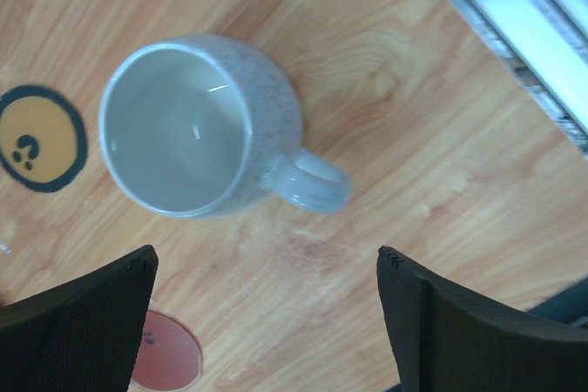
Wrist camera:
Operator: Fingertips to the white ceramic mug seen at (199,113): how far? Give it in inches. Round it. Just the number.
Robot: 5
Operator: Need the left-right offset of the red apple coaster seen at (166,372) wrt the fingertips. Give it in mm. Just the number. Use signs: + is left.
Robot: 93
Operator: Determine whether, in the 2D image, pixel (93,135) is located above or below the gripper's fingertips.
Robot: above
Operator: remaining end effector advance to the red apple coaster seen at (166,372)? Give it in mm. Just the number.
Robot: 16
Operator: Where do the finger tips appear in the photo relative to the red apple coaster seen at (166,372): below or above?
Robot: above
